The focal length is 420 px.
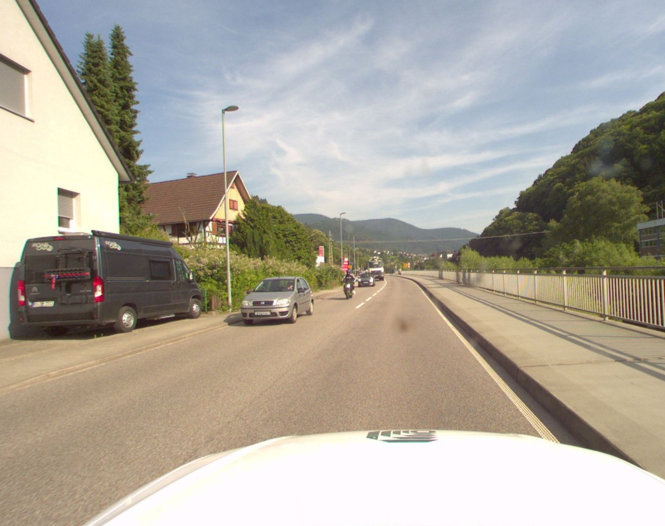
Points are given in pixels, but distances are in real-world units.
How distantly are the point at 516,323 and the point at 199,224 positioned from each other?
112ft

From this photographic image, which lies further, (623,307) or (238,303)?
(238,303)

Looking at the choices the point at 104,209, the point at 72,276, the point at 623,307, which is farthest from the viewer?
the point at 104,209

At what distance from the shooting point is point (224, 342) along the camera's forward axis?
33.2 feet

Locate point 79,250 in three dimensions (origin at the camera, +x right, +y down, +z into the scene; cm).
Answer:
(-580, -28, 1099)

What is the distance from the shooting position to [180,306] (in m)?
14.2

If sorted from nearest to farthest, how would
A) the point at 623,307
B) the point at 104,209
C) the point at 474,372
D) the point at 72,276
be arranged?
the point at 474,372 < the point at 623,307 < the point at 72,276 < the point at 104,209

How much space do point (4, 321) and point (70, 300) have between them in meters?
1.82

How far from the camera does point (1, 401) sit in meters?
6.00

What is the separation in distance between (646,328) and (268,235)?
95.0 ft

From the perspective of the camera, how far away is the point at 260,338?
10484mm

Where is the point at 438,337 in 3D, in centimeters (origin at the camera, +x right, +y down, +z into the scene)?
(243, 165, 917)

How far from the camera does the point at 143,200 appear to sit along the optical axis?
93.4 ft

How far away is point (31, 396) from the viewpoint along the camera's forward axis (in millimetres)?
6253

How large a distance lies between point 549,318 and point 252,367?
22.8 feet

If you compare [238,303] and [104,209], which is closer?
[104,209]

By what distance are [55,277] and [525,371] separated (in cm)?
1041

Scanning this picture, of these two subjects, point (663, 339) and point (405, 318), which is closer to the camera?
point (663, 339)

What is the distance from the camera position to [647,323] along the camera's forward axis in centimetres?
704

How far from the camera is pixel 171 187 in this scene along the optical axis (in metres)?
44.7

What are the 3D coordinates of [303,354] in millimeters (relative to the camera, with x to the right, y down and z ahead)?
(-461, 1684, 7997)

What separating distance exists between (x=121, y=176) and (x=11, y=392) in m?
11.0

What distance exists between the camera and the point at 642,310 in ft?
23.5
